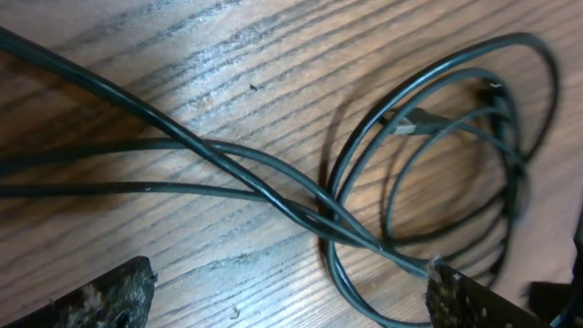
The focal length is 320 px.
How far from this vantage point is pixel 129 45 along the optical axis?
10.2cm

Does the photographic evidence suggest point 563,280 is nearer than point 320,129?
No

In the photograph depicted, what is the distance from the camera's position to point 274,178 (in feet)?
0.447

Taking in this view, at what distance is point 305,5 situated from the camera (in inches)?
4.85

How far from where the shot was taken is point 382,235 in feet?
0.567

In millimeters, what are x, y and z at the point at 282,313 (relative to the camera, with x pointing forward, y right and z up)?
(157, -4, -74)

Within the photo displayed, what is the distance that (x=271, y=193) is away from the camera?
0.431 ft

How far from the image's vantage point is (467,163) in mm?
188

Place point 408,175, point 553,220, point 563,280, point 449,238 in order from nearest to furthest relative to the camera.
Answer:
1. point 408,175
2. point 449,238
3. point 553,220
4. point 563,280

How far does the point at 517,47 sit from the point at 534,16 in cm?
2.1

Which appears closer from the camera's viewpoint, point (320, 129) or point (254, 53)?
point (254, 53)

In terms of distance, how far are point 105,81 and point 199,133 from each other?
0.034 meters

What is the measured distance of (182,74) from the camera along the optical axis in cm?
11.1

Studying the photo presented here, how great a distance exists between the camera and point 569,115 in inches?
8.79

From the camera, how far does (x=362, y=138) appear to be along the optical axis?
148 mm

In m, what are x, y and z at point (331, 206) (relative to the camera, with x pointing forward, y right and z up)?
(0.143, 0.018, -0.019)

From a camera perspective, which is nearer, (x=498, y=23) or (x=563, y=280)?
(x=498, y=23)

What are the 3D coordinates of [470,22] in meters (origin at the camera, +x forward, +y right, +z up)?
(0.162, 0.092, 0.073)

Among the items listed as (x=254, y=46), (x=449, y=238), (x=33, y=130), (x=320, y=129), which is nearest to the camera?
(x=33, y=130)

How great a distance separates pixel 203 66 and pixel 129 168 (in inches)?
1.75

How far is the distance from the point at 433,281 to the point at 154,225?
0.098 m

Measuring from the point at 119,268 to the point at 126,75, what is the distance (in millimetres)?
61

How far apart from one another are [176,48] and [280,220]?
8.1 cm
